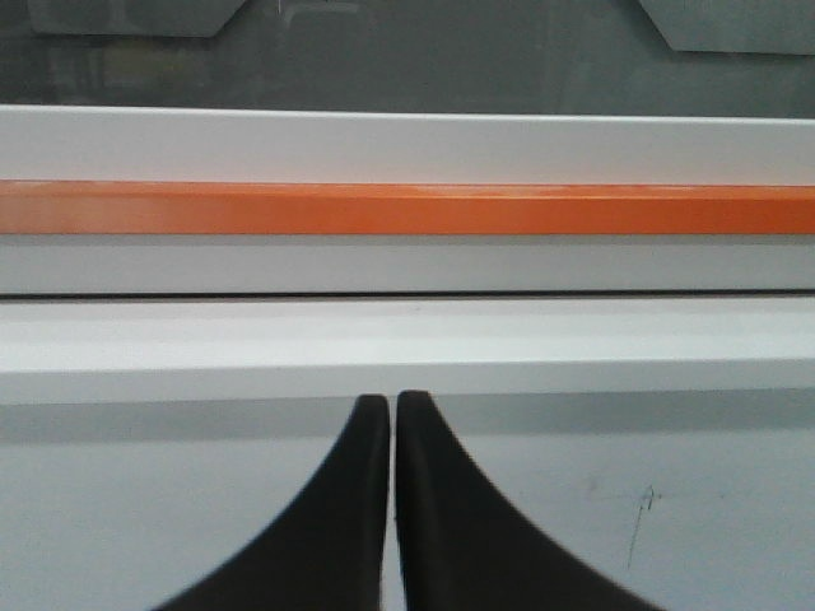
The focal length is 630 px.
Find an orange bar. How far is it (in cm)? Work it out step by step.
Pixel: (32, 206)
Edges: (407, 184), (407, 233)
Size in the image = 233 - 184 = 49 px
Physical size ≈ 2.6 cm
Distance from the camera = focal length * physical size / size in the image = 630 * 2.6 / 49 = 33.4 cm
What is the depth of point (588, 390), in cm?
32.6
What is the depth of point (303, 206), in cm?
31.8
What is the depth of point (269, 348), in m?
0.313
